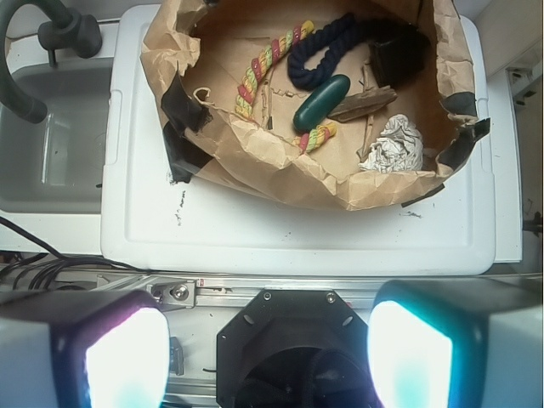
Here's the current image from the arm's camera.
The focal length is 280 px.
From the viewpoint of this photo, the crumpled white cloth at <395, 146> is 9.7 in away.
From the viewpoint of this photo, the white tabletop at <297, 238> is 11.2 in away.
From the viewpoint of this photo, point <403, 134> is 9.9 in away.
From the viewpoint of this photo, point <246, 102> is 10.7 in away.
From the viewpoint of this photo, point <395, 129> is 10.0 in away.
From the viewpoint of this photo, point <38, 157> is 12.9 in away.
